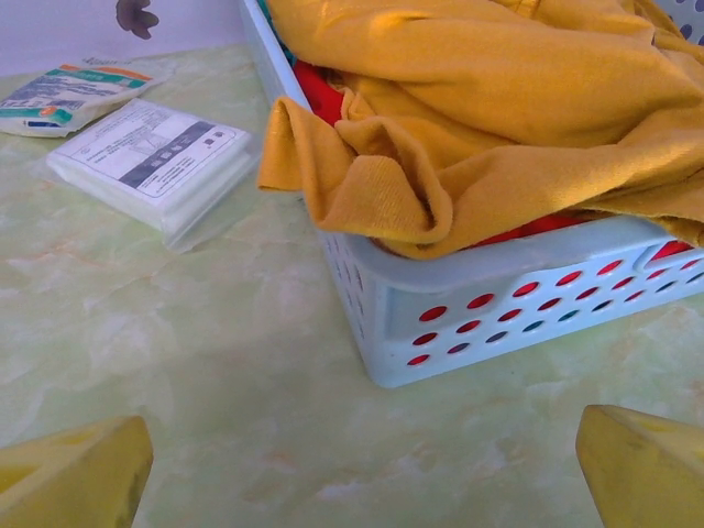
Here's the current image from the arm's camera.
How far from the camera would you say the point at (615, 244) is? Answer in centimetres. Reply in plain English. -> 9.9 cm, roughly.
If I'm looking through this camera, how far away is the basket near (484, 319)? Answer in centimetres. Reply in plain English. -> Roughly 13.3 cm.
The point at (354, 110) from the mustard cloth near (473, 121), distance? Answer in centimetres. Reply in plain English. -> Estimated: 4.2 cm.
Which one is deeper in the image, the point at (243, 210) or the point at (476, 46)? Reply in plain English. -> The point at (243, 210) is further.
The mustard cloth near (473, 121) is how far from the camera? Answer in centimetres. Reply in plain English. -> It's roughly 15.1 cm from the lens.
